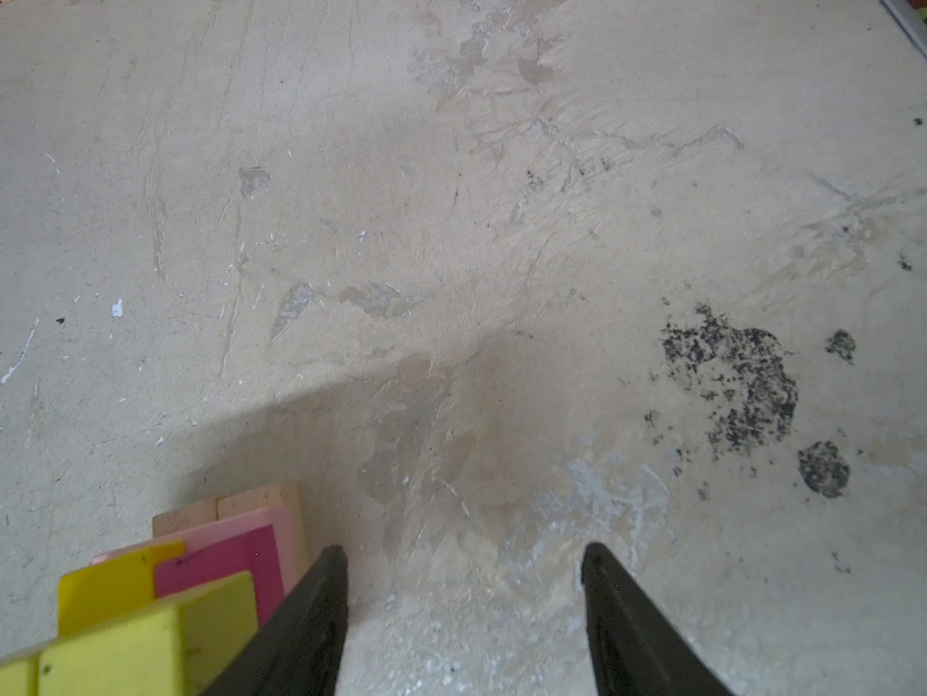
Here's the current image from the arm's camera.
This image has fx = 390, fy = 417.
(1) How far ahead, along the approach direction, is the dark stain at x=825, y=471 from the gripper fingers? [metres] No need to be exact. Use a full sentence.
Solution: The approach-axis offset between the TCP and the dark stain at x=825, y=471 is 0.05 meters.
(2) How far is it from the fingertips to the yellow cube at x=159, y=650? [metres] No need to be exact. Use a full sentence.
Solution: The gap from the gripper tips to the yellow cube at x=159, y=650 is around 0.06 meters.
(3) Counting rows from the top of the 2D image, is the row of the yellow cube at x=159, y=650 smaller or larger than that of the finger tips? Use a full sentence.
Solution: The row number is larger for the yellow cube at x=159, y=650.
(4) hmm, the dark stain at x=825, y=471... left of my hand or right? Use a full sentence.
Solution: To line up with the dark stain at x=825, y=471, the gripper must shift right.
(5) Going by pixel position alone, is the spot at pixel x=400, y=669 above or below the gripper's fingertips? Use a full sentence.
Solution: The spot at pixel x=400, y=669 appears below the gripper's fingertips in the camera image.
